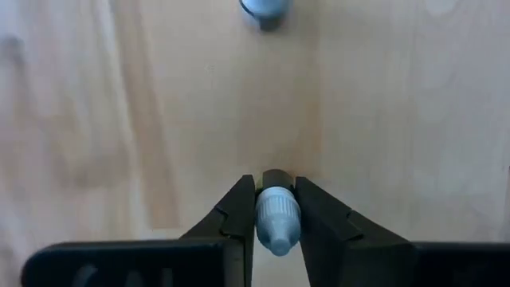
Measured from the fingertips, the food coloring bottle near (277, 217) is 1.1 inches away.
